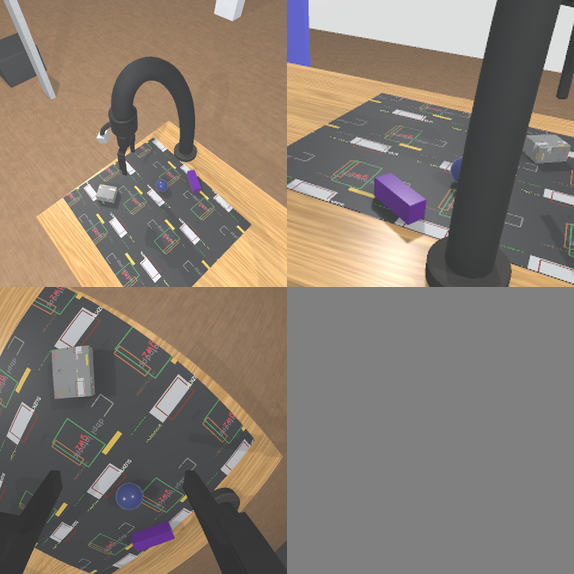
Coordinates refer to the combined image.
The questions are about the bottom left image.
I'd like the distance from the camera to the box at (73, 372). In millimeters, please. Use a full sentence. From the lens, the box at (73, 372) is about 199 millimeters away.
Which of the spot at (28, 455) and the block at (152, 536) is at the greater distance from the camera? Use a full sentence. Between the spot at (28, 455) and the block at (152, 536), the object deeper in the scene is the block at (152, 536).
Depth reading at the ball at (129, 496)? In millimeters, please. Use a full sentence. The photo places the ball at (129, 496) at a depth of 248 millimeters.
Distance from camera to the spot at (256, 378): does it exceed 480 millimeters? Answer yes or no. Yes.
Range to the spot at (12, 380)? In millimeters, please. Use a full sentence. The range from the camera to the spot at (12, 380) is 216 millimeters.
The spot at (227, 312) or the spot at (243, 516): which one is farther away from the camera? Use a full sentence. Between the spot at (227, 312) and the spot at (243, 516), the more distant from the lens is the spot at (227, 312).
At what distance from the camera does the spot at (237, 390) appear? In millimeters, please. Use a full sentence. In camera coordinates, the spot at (237, 390) has a depth of 1126 millimeters.
